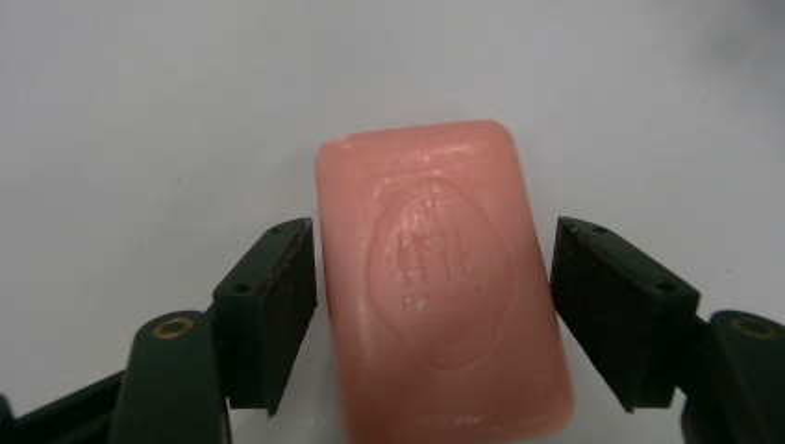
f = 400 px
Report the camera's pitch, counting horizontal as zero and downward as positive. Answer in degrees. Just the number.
74
